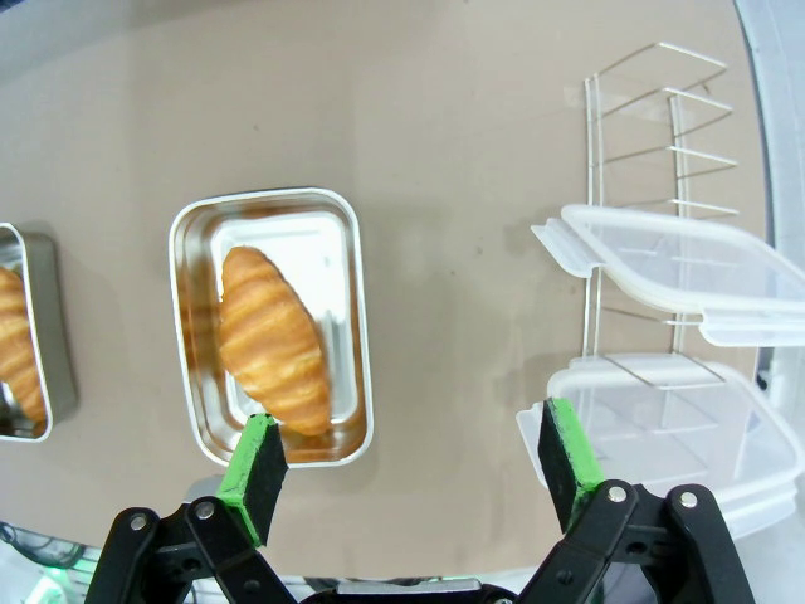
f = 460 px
Prompt: Is the bread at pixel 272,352 wider than 3.2 cm across?
Response: yep

Prompt: On screen, is the bread positioned down or up compared with the container at pixel 303,227?
Response: down

Prompt: which way must the bread travel sideways to end up centred in the photo?
Response: right

